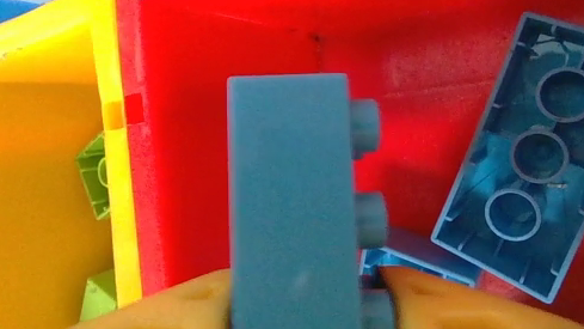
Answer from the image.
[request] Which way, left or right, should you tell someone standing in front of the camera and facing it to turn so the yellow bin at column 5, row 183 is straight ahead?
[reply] right
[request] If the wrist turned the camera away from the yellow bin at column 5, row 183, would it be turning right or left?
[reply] right
